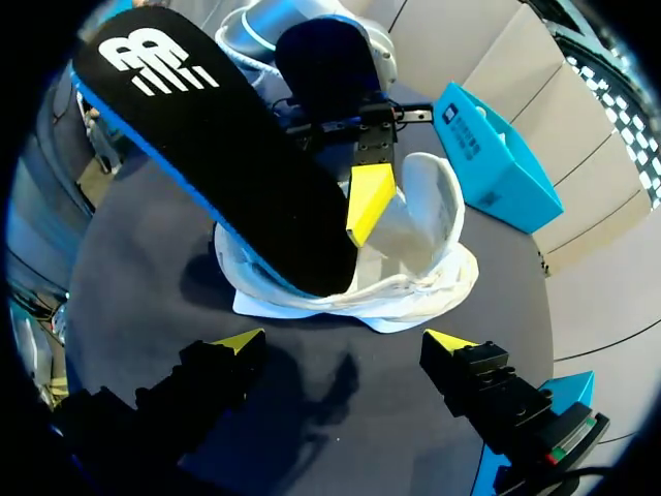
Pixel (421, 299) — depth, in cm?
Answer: About 19.5 centimetres.
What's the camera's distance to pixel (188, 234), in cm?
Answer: About 20.2 centimetres.
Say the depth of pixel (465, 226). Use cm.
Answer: About 35.0 centimetres.
